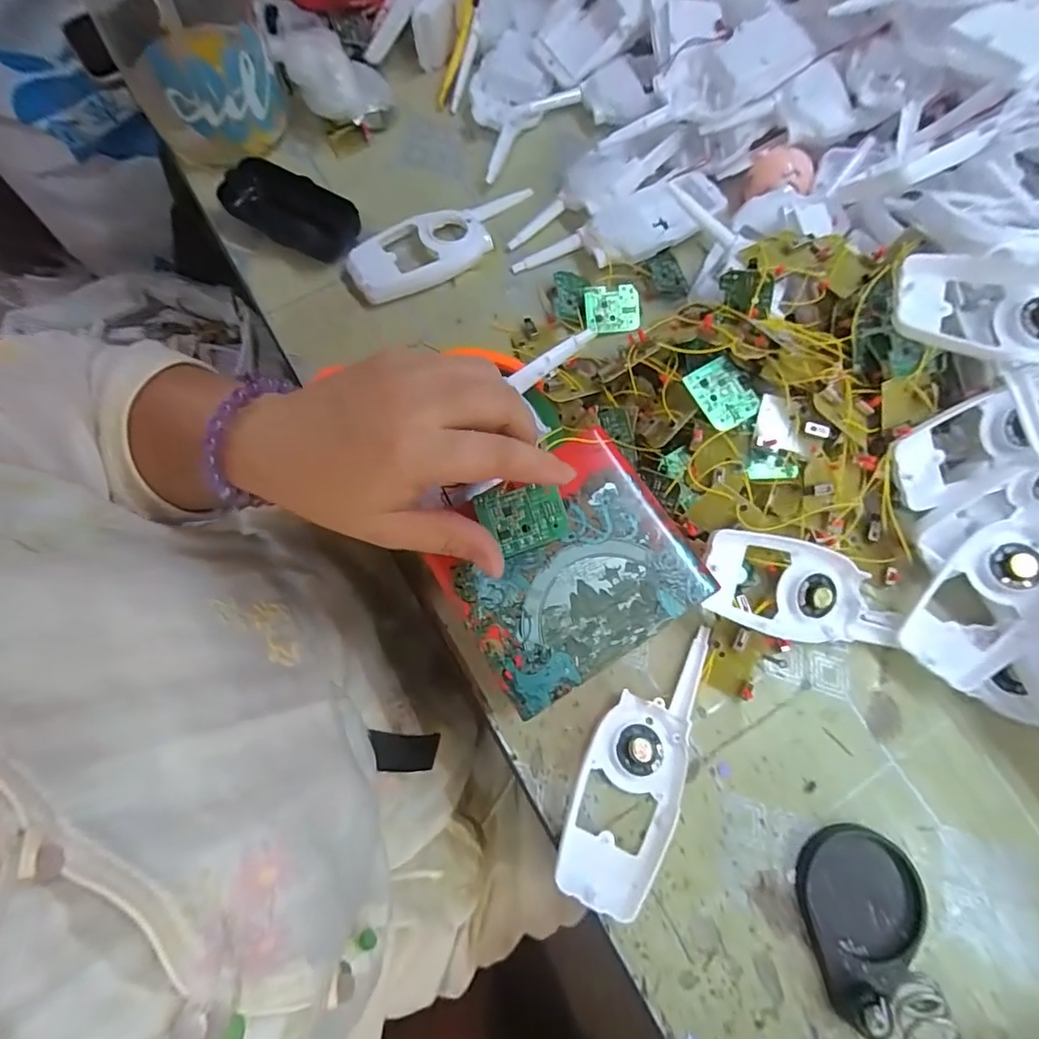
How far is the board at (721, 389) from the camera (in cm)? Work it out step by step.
Endpoints: (704, 364), (744, 423)
Real size ≈ 4.4 cm
Apparent size = √((744 - 704)² + (423 - 364)²) = 71 px
Focal length ≈ 530 px
Distance = focal length · real size / apparent size = 530 · 4.4 / 71 = 32.8 cm
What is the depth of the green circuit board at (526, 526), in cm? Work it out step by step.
Endpoints: (480, 524), (560, 495)
Real size ≈ 4.2 cm
Apparent size = √((560 - 480)² + (524 - 495)²) = 85 px
Distance = focal length · real size / apparent size = 530 · 4.2 / 85 = 26.2 cm
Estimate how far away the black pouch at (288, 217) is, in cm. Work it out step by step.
Endpoints: (224, 174), (355, 244)
Real size ≈ 12.1 cm
Apparent size = √((355 - 224)² + (244 - 174)²) = 149 px
Distance = focal length · real size / apparent size = 530 · 12.1 / 149 = 43.0 cm
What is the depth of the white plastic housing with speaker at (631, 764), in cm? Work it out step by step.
Endpoints: (702, 625), (620, 923)
Real size ≈ 18.3 cm
Apparent size = √((702 - 620)² + (923 - 625)²) = 309 px
Distance = focal length · real size / apparent size = 530 · 18.3 / 309 = 31.4 cm
